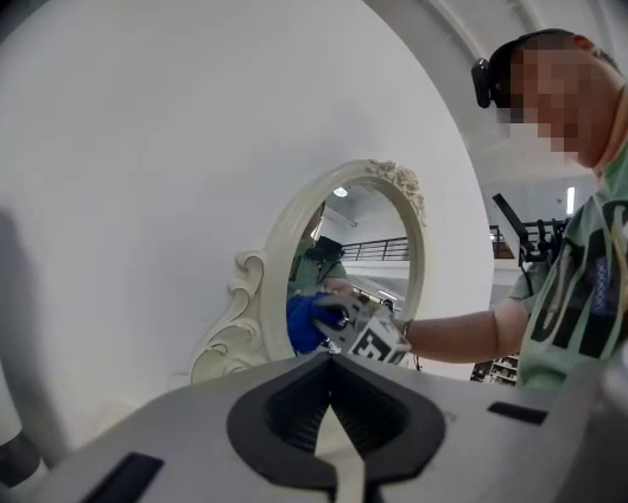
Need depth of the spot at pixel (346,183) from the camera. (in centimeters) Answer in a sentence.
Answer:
Along the camera's viewing axis, the spot at pixel (346,183) is 41.8 cm out.
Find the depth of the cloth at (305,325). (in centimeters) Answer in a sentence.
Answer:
The z-distance from the camera to the cloth at (305,325) is 36.2 cm.
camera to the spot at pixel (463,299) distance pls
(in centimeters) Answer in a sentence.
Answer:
The spot at pixel (463,299) appears at a camera distance of 77.6 cm.
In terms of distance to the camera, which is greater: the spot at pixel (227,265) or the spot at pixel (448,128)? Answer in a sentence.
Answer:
Between the spot at pixel (227,265) and the spot at pixel (448,128), the more distant from the lens is the spot at pixel (448,128).
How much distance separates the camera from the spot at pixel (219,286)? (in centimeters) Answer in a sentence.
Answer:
Seen from the camera, the spot at pixel (219,286) lies at a depth of 30.4 cm.
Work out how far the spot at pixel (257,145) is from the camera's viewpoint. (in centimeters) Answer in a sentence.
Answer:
From the viewpoint of this photo, the spot at pixel (257,145) is 34.3 cm away.
